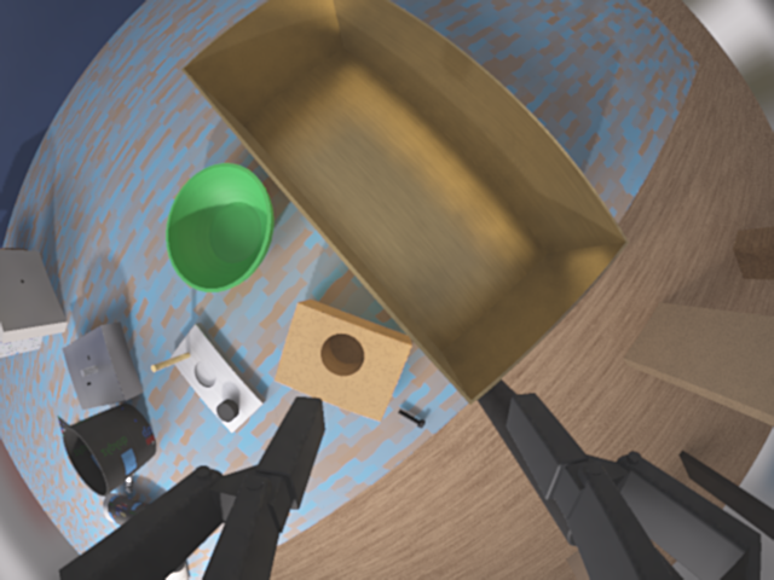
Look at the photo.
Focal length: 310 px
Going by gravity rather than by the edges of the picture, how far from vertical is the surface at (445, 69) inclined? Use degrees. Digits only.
0
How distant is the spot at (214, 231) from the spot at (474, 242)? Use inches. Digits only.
9
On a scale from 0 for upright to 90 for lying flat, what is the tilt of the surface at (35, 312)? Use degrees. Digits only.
0
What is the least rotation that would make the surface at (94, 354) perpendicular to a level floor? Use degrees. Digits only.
90
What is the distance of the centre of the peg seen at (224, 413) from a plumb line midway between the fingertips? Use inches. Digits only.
7
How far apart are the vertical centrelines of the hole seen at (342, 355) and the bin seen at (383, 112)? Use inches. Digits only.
6
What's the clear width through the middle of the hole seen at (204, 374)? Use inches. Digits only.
1
